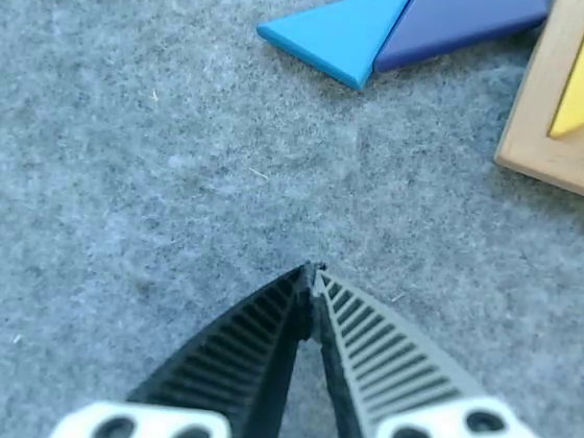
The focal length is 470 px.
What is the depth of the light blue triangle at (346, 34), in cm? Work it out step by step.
Real size ≈ 2.4 cm
Edge pixels: (337, 2), (361, 87)
Apparent size = √((361 − 337)² + (87 − 2)²) = 88 px
Depth = focal length × real size / apparent size = 470 × 2.4 / 88 = 12.8 cm
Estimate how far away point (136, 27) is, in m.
0.143
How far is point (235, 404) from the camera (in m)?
0.082
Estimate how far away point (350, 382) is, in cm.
8.6
